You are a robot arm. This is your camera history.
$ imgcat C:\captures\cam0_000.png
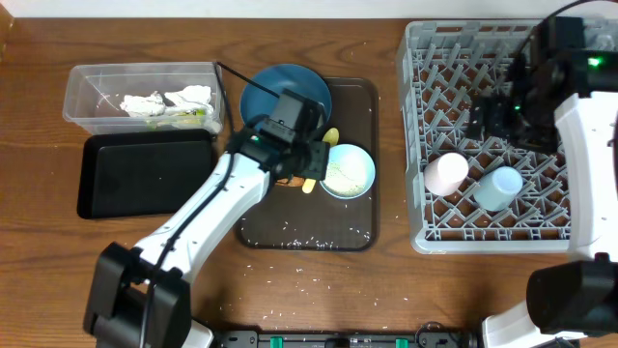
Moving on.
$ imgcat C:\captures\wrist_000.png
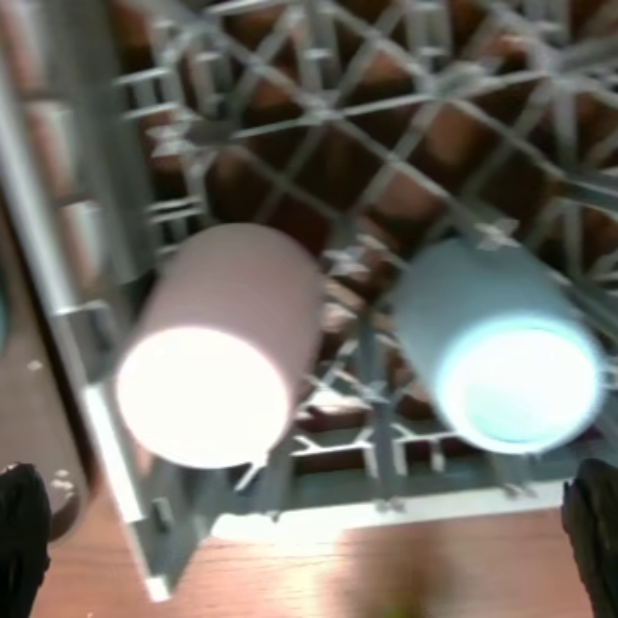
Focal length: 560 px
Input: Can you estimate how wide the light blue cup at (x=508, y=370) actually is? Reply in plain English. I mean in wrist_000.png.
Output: Around 6.0 cm across.
